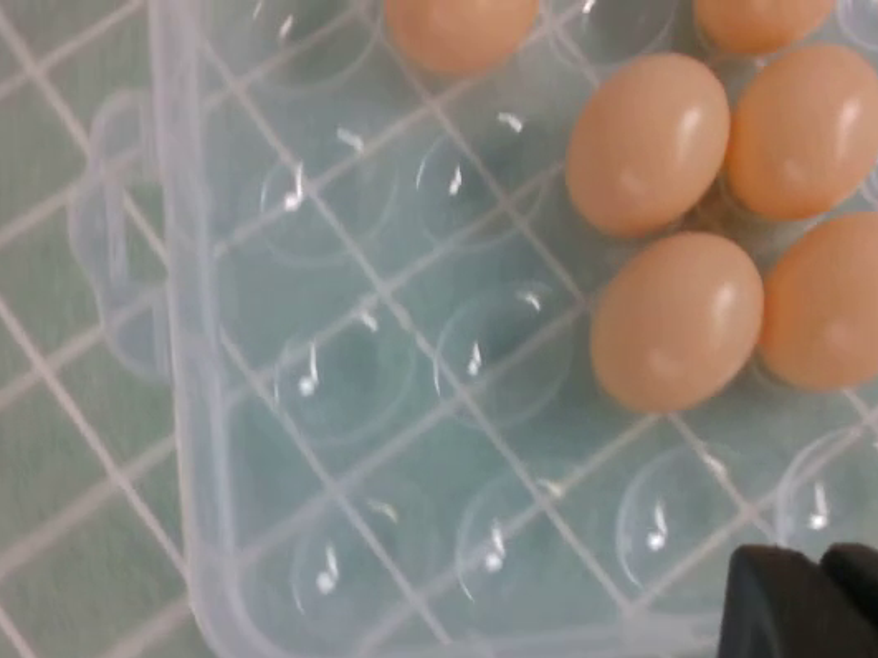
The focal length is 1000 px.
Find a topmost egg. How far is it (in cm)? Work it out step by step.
Location: (453, 37)
Edge pixels: (392, 38), (524, 38)
Size in the image = 524 - 392 = 132 px
Actual size ~ 3.8 cm
Distance = focal length * actual size / size in the image = 1000 * 3.8 / 132 = 28.8 cm
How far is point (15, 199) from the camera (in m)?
0.306
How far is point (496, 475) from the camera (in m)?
0.294
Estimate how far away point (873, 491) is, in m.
0.296
